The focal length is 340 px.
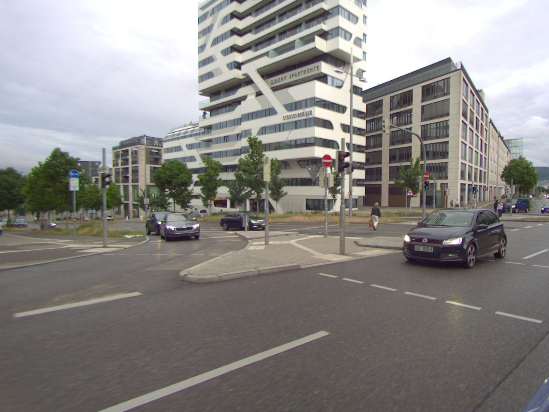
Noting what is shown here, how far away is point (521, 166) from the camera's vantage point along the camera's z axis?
52.1 meters

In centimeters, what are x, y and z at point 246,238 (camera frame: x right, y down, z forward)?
(-129, 151, 1632)

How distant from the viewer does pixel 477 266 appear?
801cm

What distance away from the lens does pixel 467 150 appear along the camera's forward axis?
60.7 metres

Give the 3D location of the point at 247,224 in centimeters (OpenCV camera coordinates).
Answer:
(-166, 112, 2171)

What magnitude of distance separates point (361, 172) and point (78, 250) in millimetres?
55503

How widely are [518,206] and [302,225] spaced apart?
3512cm

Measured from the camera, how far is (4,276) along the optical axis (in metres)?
7.45

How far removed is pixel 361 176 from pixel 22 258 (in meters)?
57.8

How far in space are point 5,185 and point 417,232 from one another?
67148 mm

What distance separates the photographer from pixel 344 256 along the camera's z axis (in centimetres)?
930

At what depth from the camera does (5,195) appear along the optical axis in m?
56.7

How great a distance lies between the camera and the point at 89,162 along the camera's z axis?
47.5 feet

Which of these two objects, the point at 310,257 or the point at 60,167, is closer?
the point at 310,257

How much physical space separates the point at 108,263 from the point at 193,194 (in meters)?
70.2

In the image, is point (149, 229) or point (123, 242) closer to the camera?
point (123, 242)

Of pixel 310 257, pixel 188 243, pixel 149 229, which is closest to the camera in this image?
pixel 310 257

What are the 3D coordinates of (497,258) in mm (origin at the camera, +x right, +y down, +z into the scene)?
(6066, 1383, 9021)

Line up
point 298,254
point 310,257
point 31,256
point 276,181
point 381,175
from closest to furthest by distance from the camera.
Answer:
1. point 310,257
2. point 298,254
3. point 31,256
4. point 276,181
5. point 381,175

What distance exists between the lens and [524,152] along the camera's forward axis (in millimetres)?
61804

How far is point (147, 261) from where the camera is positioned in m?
8.96

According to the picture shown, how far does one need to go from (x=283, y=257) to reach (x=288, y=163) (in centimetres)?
5358

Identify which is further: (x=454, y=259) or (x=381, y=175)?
(x=381, y=175)
